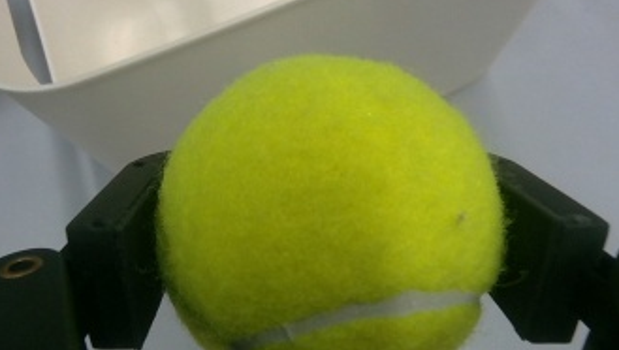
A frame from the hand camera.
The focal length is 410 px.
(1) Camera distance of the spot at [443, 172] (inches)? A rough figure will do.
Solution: approximately 3 inches
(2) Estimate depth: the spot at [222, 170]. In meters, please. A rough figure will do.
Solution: approximately 0.07 meters
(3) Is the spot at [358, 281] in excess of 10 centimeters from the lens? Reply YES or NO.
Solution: NO
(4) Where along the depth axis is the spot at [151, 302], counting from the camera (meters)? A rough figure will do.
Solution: approximately 0.08 meters
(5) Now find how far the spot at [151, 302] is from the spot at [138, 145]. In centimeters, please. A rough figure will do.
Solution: approximately 10 centimeters
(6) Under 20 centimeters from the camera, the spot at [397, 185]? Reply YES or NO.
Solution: YES
